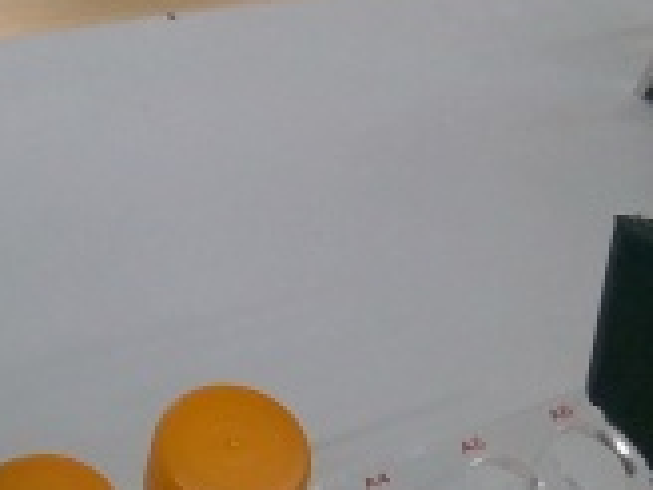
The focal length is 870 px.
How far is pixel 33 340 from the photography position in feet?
0.871

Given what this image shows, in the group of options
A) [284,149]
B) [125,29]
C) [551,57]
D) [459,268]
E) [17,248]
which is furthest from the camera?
[551,57]

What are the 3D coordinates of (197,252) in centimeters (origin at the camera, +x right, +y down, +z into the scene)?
(-4.8, 0.3, 31.3)

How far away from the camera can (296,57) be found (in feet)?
1.414

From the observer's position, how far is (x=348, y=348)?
296 mm

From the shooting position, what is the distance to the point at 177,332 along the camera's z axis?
283 millimetres

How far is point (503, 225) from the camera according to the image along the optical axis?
1.197ft

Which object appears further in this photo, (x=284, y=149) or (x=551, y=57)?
(x=551, y=57)

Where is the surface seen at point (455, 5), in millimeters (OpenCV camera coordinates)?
(71, -136, 510)

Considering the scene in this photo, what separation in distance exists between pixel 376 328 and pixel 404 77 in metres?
0.173

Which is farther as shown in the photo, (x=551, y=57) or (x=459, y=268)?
(x=551, y=57)

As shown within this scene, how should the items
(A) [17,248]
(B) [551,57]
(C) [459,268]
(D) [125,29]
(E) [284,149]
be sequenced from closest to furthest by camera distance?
(A) [17,248]
(C) [459,268]
(E) [284,149]
(D) [125,29]
(B) [551,57]

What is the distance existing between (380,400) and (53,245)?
125mm

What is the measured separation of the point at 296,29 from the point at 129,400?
25.4cm

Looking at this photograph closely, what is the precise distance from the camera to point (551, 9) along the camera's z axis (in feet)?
1.740

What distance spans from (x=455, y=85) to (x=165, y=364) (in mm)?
236

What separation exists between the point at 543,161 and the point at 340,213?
0.367ft

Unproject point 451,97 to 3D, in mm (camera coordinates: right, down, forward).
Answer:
(58, -71, 433)

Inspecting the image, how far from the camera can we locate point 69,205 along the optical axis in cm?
31.6

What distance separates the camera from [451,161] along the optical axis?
1.288ft

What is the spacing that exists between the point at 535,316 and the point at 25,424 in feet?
0.608

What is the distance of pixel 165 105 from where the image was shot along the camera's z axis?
0.377m
